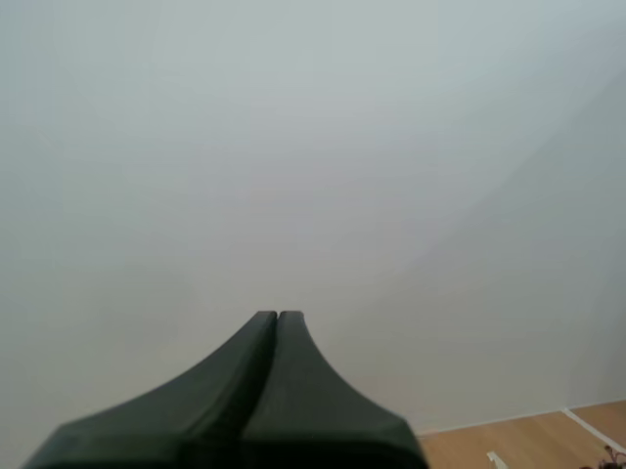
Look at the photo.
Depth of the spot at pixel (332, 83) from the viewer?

around 19 inches

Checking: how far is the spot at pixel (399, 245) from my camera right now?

around 21 inches

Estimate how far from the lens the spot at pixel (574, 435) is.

around 21 inches

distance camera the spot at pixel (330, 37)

around 19 inches

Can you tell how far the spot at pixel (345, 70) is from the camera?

around 19 inches

